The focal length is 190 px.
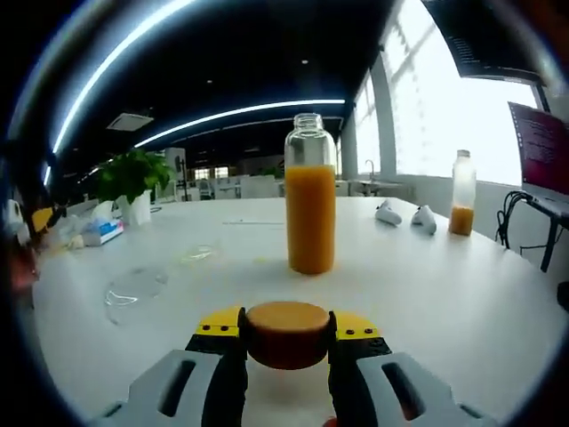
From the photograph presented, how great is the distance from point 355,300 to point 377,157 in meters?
2.87

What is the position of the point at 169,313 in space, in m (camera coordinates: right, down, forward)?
(-0.137, 0.105, 0.158)

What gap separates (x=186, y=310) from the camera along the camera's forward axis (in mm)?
168

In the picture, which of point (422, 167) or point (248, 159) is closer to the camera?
point (422, 167)

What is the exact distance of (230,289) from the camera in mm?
218

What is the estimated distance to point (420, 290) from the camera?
0.18m

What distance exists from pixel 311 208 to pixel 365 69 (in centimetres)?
363.7

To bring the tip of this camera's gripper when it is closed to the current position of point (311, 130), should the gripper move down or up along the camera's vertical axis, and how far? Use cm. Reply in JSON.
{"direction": "up", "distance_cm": 16.7}

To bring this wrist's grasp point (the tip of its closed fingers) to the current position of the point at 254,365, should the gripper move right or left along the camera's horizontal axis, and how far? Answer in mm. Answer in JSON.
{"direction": "left", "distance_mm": 38}

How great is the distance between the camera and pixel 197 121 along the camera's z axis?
3.76 m

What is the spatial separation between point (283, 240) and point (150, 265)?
27.0 cm

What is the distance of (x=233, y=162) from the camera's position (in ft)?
15.48

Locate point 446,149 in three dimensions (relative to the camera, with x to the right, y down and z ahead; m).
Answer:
(1.093, -0.494, 0.935)

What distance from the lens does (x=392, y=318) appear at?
0.15 metres

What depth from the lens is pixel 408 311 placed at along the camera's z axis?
0.15 metres

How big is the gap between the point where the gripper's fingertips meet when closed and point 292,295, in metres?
0.09

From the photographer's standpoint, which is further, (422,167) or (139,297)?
(422,167)

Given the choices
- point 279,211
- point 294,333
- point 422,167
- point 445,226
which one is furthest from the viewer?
point 422,167

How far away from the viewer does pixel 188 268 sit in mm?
268

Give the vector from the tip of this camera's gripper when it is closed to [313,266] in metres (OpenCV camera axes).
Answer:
(0.016, 0.007, 0.118)

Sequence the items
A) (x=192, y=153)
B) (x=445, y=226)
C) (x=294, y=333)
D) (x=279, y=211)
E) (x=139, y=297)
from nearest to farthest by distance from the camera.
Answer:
(x=294, y=333)
(x=139, y=297)
(x=445, y=226)
(x=279, y=211)
(x=192, y=153)

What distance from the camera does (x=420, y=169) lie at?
1363 millimetres

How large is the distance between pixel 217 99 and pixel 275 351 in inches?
171.80

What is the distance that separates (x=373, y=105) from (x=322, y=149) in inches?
120.97

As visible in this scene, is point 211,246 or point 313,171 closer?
point 313,171

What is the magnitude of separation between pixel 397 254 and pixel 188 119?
5.01m

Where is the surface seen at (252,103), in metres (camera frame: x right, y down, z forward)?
(-0.893, -2.611, 3.606)
